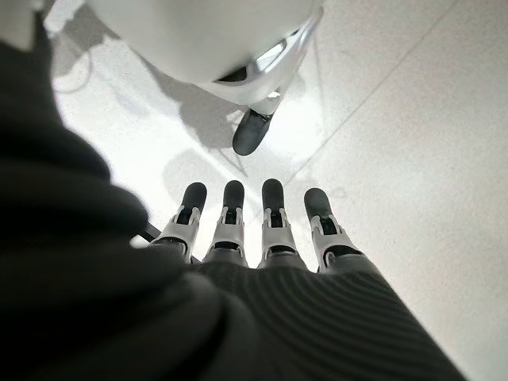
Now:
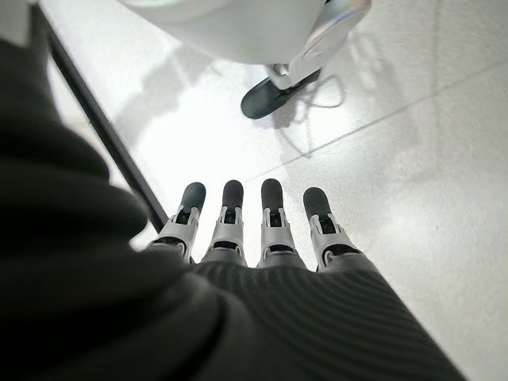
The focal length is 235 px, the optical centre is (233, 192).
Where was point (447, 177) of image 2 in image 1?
[441, 129]
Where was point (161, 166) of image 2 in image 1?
hidden
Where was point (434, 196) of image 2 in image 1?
[438, 149]
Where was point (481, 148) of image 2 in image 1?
[458, 95]
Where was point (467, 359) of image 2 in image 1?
out of view
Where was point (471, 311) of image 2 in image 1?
out of view
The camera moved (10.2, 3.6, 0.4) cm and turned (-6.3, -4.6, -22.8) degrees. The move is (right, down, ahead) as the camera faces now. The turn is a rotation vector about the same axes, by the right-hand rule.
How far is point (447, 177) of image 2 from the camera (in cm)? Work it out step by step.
Match in image 1: (441, 129)
Lens distortion: small
Without the rotation = (441, 129) rotated by (6.3, 4.6, 22.8) degrees = (496, 194)
Shift in x = 496 - 447 = 49 px
Pixels from centre = 496 - 233 = 263 px
Depth = (focal length * move right - pixels from centre * move ahead) / shift = (235 * 10.2 - 263 * 0.4) / 49 = (2397 - 105.2) / 49 = 2291.8 / 49 = 46.8 cm
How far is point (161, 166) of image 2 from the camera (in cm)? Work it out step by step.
Match in image 1: hidden, so can't triangulate
Depth by eye ≈ 63.2 cm
